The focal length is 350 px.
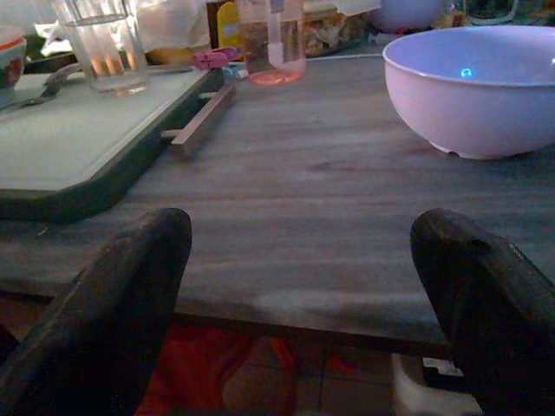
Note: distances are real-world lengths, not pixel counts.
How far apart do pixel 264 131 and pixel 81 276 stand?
0.242 metres

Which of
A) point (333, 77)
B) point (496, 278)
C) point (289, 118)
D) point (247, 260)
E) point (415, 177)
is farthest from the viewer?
point (333, 77)

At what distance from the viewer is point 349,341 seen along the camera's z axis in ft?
0.469

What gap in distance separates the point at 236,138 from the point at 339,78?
16.7cm

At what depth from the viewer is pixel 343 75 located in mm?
392

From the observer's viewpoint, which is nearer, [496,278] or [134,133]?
[496,278]

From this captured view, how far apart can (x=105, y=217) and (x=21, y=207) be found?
0.050 meters

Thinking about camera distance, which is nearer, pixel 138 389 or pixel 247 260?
pixel 138 389

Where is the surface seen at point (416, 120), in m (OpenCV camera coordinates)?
(0.085, -0.054, 0.218)

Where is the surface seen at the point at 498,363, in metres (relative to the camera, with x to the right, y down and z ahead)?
(0.041, 0.029, 0.066)

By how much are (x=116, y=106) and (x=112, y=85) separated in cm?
5.1

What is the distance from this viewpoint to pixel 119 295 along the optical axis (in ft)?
0.201

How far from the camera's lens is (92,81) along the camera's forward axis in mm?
360

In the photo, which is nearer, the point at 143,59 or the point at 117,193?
the point at 117,193

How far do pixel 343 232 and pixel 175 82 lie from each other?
28.0 centimetres

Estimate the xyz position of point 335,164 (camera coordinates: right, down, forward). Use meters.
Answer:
(0.038, -0.030, 0.241)

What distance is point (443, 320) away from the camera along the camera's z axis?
8.4 cm

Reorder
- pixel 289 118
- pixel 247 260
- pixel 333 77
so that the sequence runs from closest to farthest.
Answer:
pixel 247 260
pixel 289 118
pixel 333 77

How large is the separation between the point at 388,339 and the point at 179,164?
0.188m

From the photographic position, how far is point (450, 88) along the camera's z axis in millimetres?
185

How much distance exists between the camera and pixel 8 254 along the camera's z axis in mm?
198

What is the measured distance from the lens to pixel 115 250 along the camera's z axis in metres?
0.070

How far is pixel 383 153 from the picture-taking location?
246 millimetres
